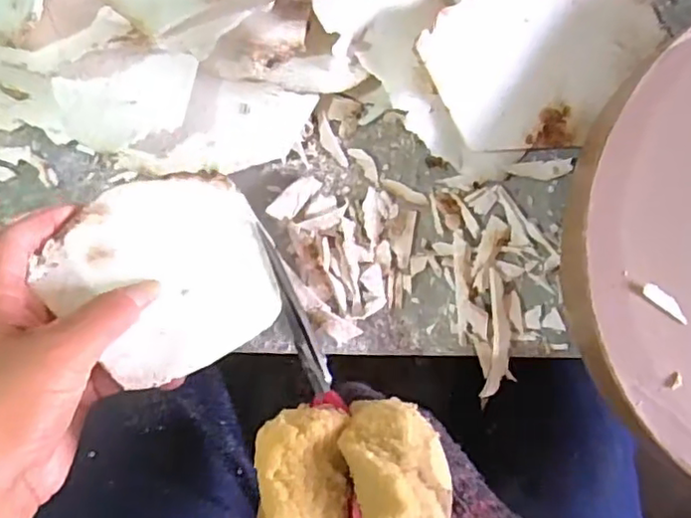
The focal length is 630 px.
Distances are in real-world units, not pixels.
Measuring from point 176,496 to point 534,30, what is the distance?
1.145 ft

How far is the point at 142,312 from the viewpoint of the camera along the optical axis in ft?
0.996

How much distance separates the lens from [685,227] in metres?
0.363

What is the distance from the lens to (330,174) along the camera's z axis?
0.380 m

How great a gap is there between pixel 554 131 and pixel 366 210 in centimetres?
12.0

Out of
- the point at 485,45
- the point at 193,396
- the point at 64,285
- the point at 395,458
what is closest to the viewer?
the point at 395,458

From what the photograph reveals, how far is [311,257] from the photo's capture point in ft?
1.191

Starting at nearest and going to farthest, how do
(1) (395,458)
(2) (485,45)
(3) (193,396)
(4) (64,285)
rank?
(1) (395,458) < (4) (64,285) < (2) (485,45) < (3) (193,396)

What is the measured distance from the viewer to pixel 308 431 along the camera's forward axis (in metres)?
0.255

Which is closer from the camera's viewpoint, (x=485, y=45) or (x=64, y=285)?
(x=64, y=285)

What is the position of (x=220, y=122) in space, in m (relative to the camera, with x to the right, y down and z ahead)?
(-0.072, -0.078, 0.367)

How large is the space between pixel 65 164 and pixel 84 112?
0.136 feet

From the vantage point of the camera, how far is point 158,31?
32.6cm

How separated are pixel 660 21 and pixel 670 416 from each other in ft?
0.787

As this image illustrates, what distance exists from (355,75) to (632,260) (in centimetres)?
19.2

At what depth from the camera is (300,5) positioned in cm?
34.2

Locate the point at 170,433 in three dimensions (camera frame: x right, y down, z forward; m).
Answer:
(-0.110, 0.110, 0.398)

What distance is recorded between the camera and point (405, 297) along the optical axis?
1.220ft

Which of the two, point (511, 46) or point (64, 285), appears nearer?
point (64, 285)

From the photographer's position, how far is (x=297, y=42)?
13.62 inches

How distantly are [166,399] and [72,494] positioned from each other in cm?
7.4

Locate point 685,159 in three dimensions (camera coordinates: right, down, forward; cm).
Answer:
(20.2, -5.9, 37.0)

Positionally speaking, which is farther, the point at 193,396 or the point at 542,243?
the point at 193,396
